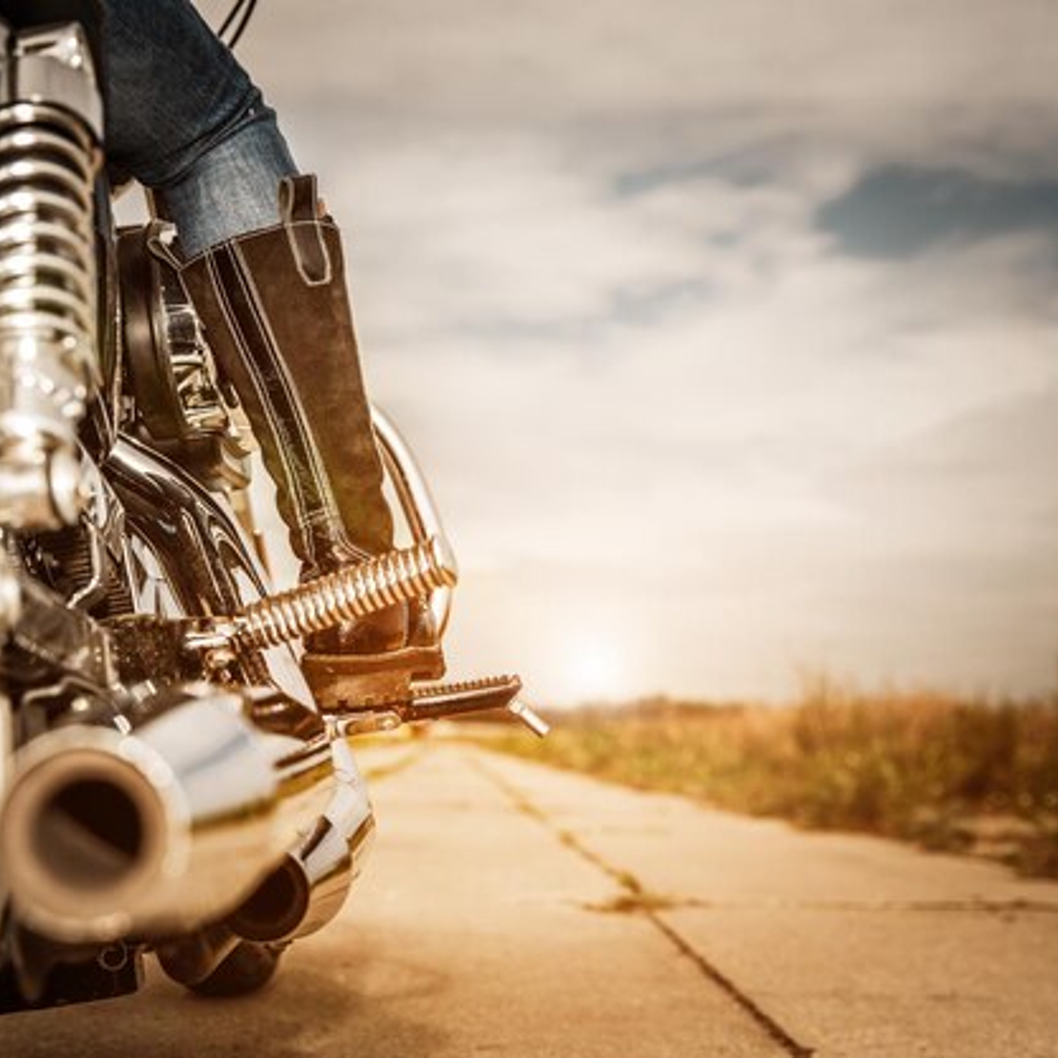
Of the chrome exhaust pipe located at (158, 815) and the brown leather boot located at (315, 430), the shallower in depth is the chrome exhaust pipe.
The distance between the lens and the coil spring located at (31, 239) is 0.99 m.
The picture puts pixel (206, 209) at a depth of 1.45 m.
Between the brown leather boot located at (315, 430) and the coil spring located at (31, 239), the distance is 0.54 m.
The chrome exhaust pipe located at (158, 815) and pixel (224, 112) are 0.76 m apart.
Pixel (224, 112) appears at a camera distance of 1.44 m.
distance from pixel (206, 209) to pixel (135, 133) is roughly 0.08 m
